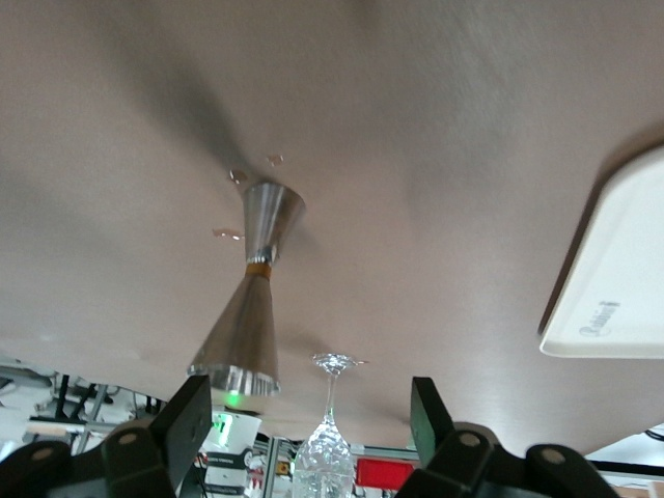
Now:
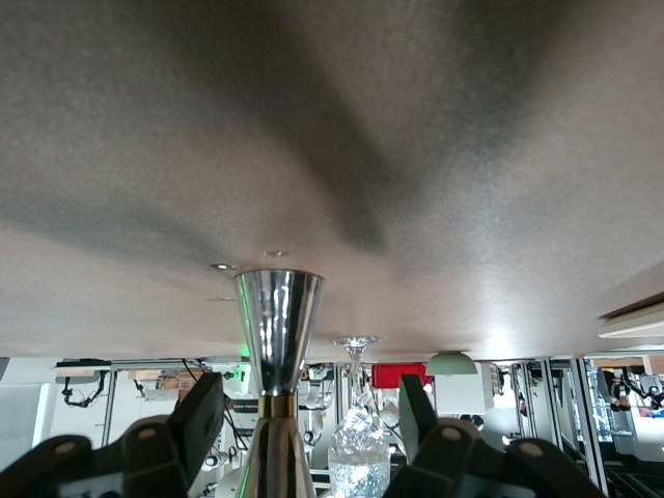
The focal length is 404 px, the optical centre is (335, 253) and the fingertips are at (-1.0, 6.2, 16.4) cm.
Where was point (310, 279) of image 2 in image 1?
[296, 202]
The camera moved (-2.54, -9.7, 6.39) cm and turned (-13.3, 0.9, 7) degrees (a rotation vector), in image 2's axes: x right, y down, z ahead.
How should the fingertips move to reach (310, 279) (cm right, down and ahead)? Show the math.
Match in image 1: (296, 202)
Lens distortion: small
Corrected for the turn = (296, 202) rotated by (13.3, -0.9, -7) degrees = (275, 108)
Disparity in y = 108 - 279 = -171 px
Pixels from centre = 108 - 253 = -145 px
Depth = (focal length * move down - pixels from centre * move ahead) / disparity = (404 * (-9.7) - (-145) * 6.39) / (-171) = (-3918.8 - (-926.55)) / (-171) = -2992.25 / (-171) = 17.5 cm
Right of the camera = (x - centre x) * depth / focal length = (310 - 335) * 17.5 / 404 = -1.1 cm
Down from the camera = (y - centre y) * depth / focal length = (279 - 253) * 17.5 / 404 = 1.1 cm
From the fingertips = (right, down, depth) - fingertips = (-1.1, 1.1, 17.5) - (-1.0, 6.2, 16.4) = (-0.1, -5.1, 1.1) cm
If I closed now, would that point be between the fingertips? no
